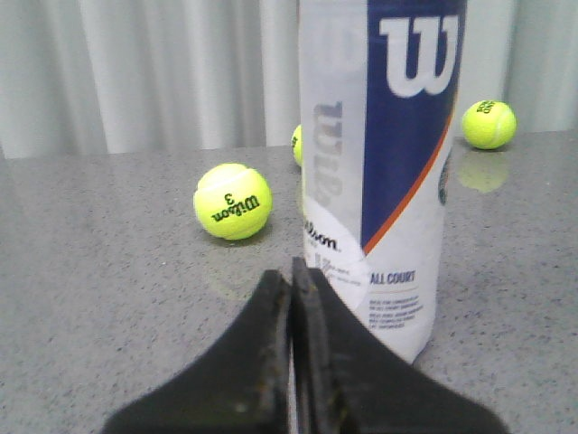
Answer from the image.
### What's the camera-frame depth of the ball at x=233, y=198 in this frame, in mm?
363

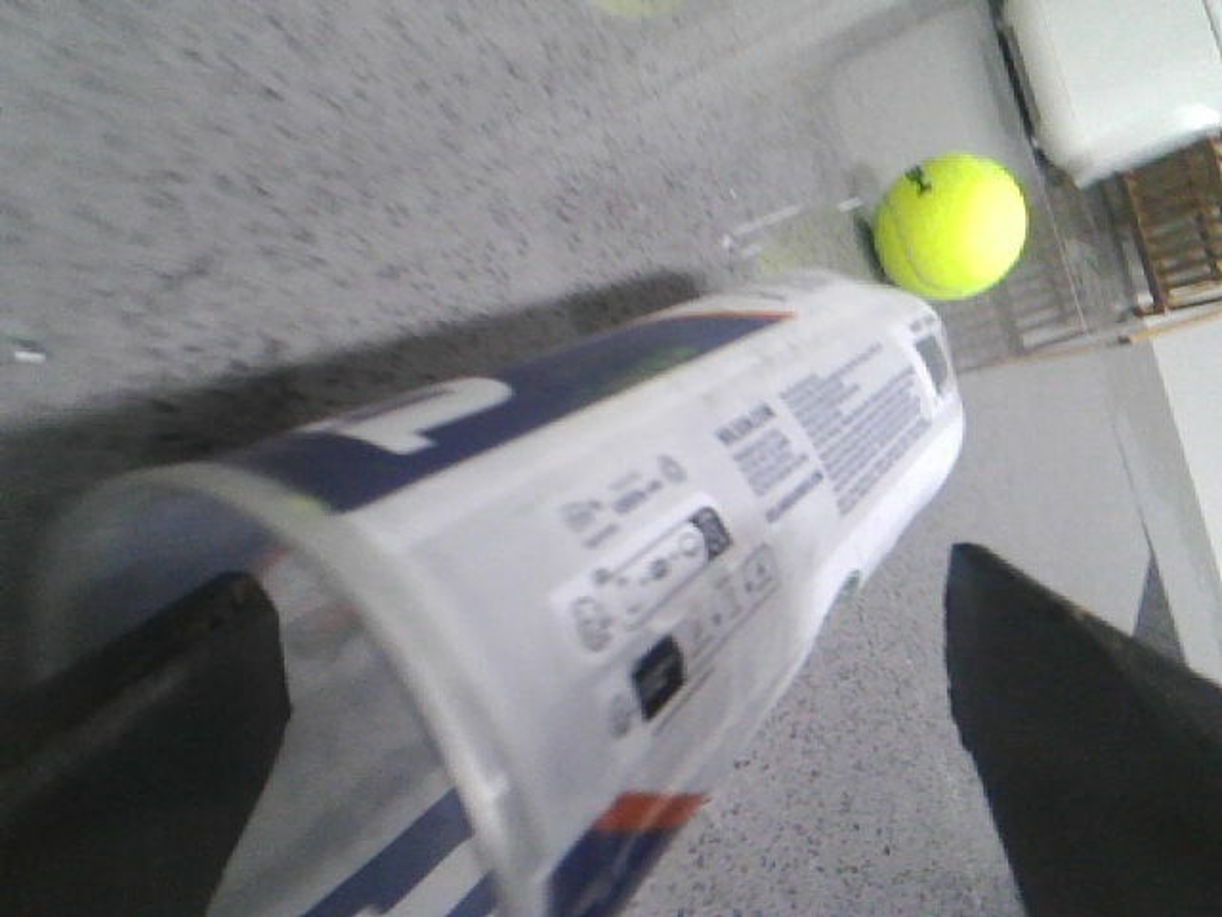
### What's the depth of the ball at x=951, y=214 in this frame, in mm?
395

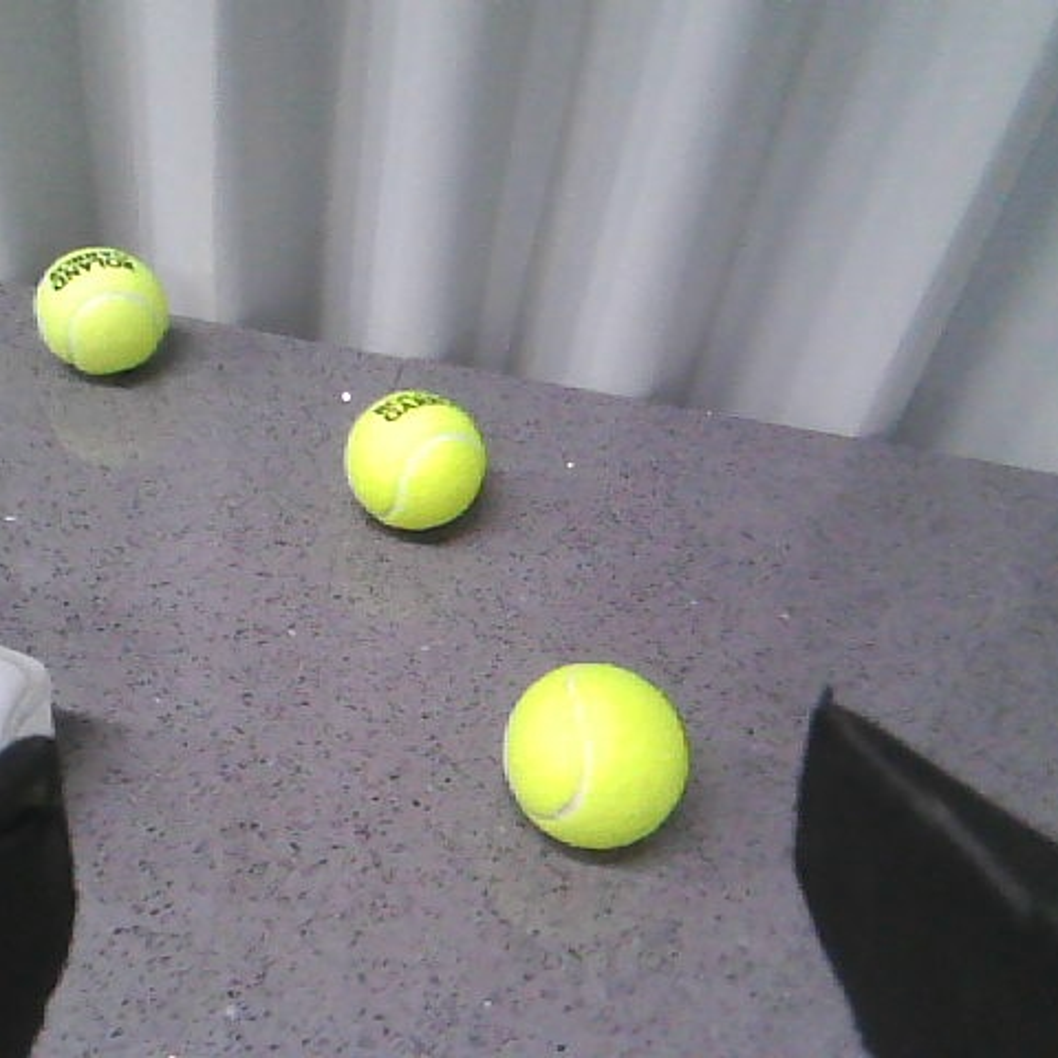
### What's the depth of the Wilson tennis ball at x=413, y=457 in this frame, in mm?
503

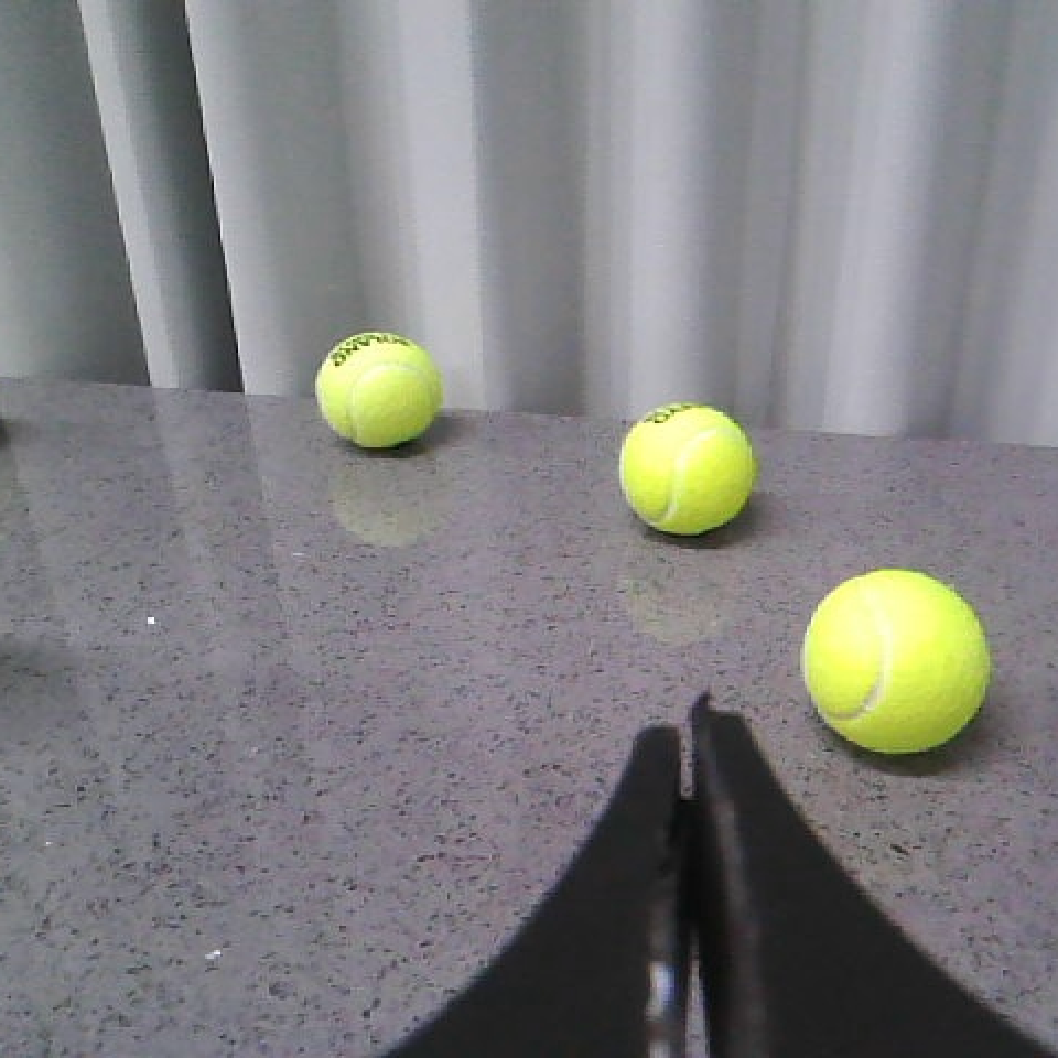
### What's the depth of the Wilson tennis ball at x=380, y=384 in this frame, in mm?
603

